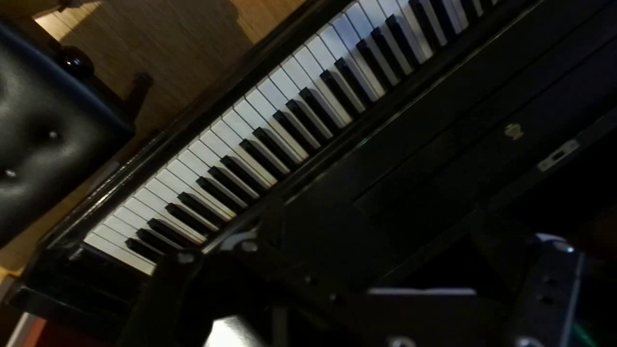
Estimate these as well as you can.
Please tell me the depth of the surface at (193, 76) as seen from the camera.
120.0 cm
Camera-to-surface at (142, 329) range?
8.1 cm
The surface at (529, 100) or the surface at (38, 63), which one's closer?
the surface at (529, 100)
